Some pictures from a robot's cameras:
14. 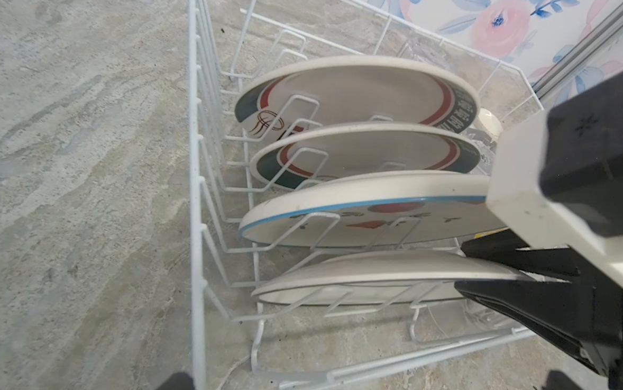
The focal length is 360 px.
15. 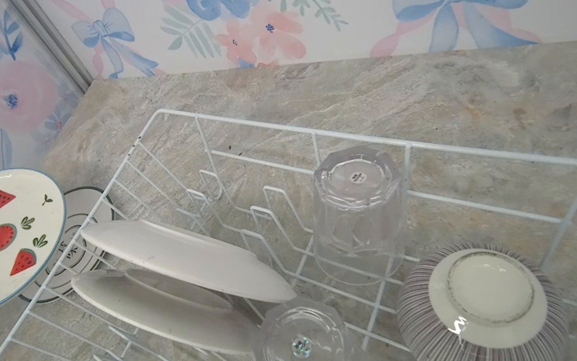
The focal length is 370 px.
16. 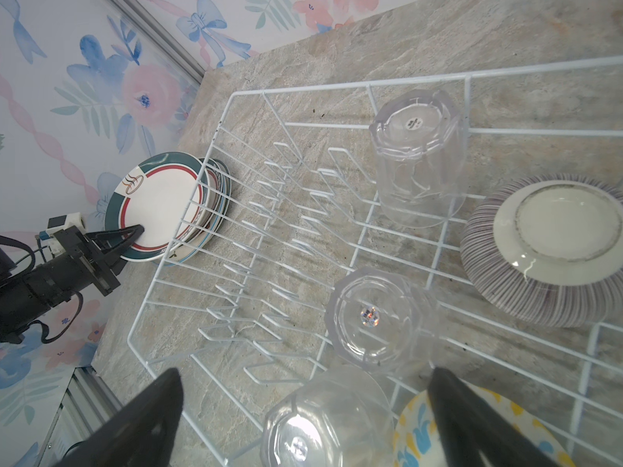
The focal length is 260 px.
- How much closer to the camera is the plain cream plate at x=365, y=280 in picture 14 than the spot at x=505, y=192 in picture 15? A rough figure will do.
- 232 millimeters
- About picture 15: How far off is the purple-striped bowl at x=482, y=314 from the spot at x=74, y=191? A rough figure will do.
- 555 millimeters
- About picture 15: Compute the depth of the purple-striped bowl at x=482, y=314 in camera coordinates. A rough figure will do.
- 267 millimeters
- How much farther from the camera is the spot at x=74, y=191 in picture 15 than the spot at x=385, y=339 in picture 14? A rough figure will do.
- 235 millimeters
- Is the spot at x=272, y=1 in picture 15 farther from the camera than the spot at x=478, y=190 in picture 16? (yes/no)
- yes
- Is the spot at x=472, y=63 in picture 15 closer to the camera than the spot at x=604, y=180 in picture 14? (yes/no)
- no
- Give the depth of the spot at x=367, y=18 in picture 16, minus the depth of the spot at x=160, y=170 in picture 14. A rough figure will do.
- 122 millimeters
